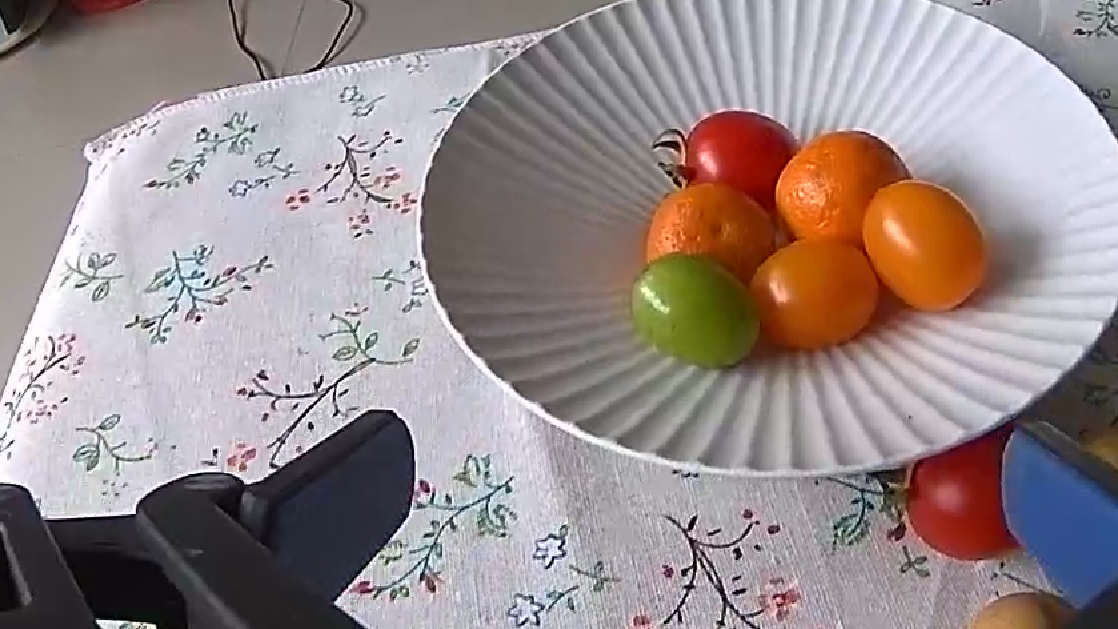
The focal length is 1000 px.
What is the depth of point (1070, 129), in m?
0.30
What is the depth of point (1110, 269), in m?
0.26
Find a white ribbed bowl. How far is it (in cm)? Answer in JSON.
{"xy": [541, 193], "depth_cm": 31.0}
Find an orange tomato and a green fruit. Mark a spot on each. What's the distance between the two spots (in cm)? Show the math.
Orange tomato: at (926, 247), depth ≈ 26.1 cm
Green fruit: at (689, 308), depth ≈ 25.5 cm
Offset in the image plane ≈ 6.5 cm
Depth offset = 26.1 - 25.5 = 0.6 cm
Straight-line distance = sqrt(offset in the image plane^2 + depth offset^2) = sqrt(6.5^2 + 0.6^2) = 6.5 cm
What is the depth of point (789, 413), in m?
0.24
